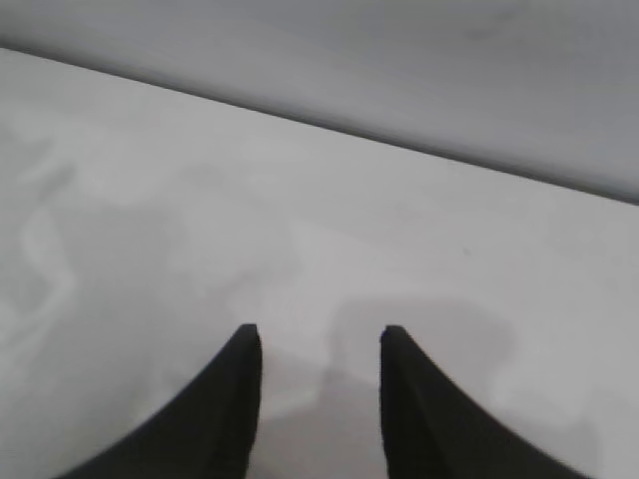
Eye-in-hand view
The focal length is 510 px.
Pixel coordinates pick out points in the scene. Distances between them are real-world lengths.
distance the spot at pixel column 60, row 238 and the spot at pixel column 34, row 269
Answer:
Somewhere around 0.024 meters.
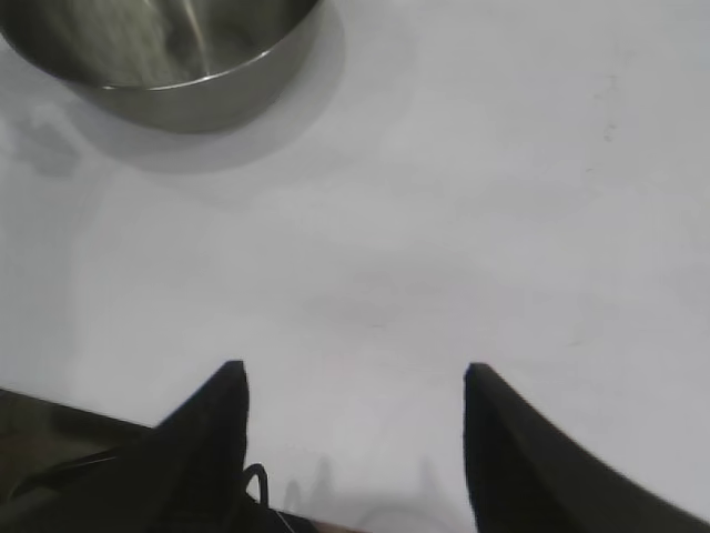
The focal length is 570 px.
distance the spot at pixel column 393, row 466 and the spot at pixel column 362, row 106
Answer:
Somewhere around 0.221 meters.
